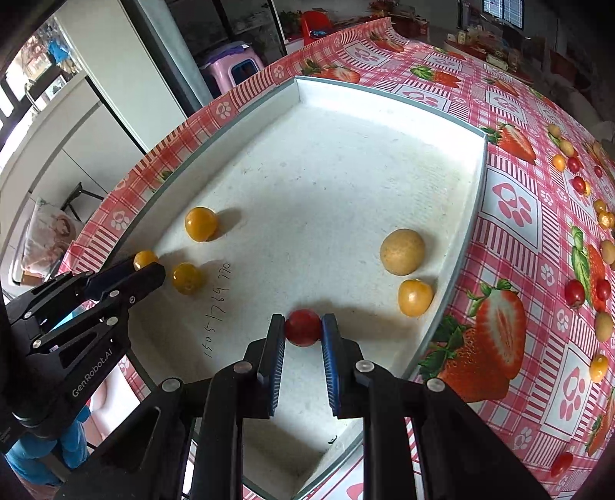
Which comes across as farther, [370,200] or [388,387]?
[370,200]

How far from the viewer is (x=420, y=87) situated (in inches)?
8.96

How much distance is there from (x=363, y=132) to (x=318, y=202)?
0.094 meters

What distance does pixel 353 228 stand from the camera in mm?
150

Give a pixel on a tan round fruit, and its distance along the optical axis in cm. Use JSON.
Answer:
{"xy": [403, 252], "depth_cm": 11.6}

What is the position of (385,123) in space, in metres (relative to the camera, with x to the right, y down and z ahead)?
(0.082, -0.135, 0.189)

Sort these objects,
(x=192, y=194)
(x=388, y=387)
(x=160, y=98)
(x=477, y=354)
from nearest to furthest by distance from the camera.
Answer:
(x=388, y=387) → (x=477, y=354) → (x=192, y=194) → (x=160, y=98)

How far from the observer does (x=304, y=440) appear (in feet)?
0.343

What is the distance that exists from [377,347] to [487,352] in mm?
75

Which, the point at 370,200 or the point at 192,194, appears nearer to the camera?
the point at 370,200

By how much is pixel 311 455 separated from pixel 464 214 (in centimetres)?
17.9

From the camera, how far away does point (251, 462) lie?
0.101 meters

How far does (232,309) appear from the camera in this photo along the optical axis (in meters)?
0.143

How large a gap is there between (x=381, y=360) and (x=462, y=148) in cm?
18.7

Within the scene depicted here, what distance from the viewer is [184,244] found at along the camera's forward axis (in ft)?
0.565

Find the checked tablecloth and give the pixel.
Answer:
[507,208]

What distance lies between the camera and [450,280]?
0.099 meters

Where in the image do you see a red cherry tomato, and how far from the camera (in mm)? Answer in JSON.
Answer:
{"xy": [303, 328], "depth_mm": 115}

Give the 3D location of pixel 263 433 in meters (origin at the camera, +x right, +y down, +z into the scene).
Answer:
(-0.022, 0.098, 0.109)

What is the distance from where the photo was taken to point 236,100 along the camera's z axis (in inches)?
8.00
